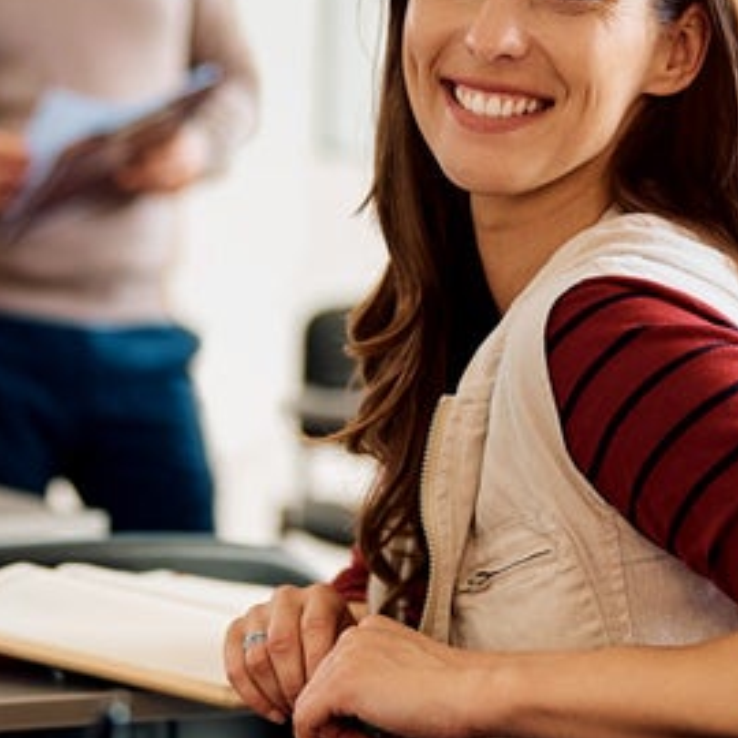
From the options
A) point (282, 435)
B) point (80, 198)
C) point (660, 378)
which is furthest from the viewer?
point (282, 435)

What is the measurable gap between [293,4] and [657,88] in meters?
4.66

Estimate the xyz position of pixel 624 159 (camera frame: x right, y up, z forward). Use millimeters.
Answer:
(184, 150, 1708)

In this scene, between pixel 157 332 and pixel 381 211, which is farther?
pixel 157 332

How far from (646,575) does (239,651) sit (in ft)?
1.18

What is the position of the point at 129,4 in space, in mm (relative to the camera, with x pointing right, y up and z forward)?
(-382, 583, 3778)

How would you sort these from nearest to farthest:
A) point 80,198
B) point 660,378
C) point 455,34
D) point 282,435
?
point 660,378 → point 455,34 → point 80,198 → point 282,435

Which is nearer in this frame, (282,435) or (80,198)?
(80,198)

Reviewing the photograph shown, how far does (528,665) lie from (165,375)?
7.50 feet

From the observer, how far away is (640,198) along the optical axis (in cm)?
167

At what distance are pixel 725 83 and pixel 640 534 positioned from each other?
38 centimetres

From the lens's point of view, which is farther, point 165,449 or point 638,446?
point 165,449

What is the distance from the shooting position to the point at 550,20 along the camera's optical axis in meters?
1.65

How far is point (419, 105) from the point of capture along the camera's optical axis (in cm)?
176

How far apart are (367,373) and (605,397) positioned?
49 cm

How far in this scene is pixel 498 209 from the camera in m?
1.73

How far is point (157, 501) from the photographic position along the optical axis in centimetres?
358

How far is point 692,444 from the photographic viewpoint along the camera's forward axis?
53.1 inches

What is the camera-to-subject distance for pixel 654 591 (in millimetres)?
1459

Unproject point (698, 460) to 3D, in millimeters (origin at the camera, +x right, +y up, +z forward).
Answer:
(187, -52, 1348)

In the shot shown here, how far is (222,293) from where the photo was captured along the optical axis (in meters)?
6.17

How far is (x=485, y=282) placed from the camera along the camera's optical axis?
5.97 feet

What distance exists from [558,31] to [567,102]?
1.9 inches
